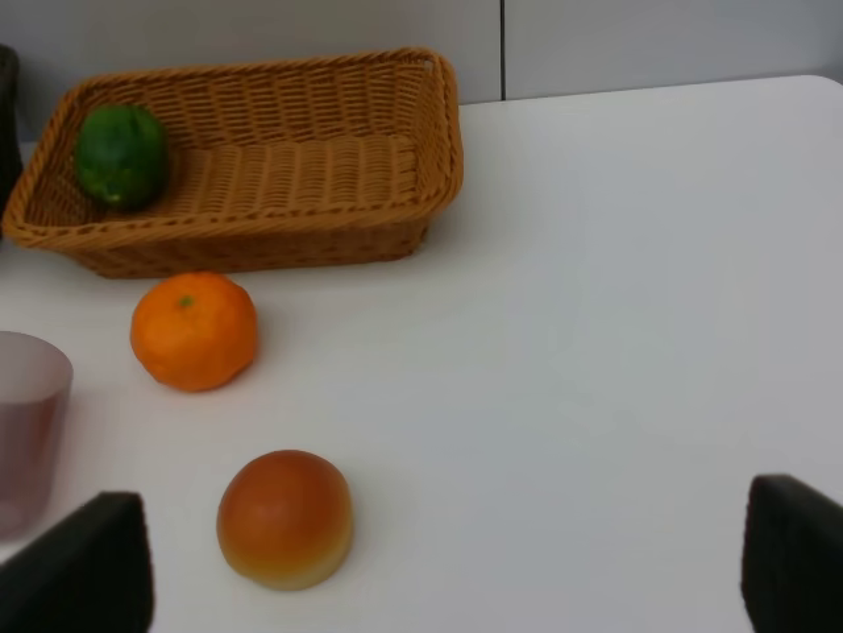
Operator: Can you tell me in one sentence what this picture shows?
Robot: A white table holds a brown wicker basket with a green item inside, an orange fruit, a round brown bun-like object and a pinkish cup-like object at the left edge, with dark gripper fingers in the lower corners.
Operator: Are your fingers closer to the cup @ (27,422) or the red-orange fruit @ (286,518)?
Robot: The red-orange fruit
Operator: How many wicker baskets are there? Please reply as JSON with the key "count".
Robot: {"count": 1}
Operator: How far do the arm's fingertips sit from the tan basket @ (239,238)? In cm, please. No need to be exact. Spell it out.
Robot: Forty-one centimetres
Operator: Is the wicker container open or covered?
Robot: Open, with no lid
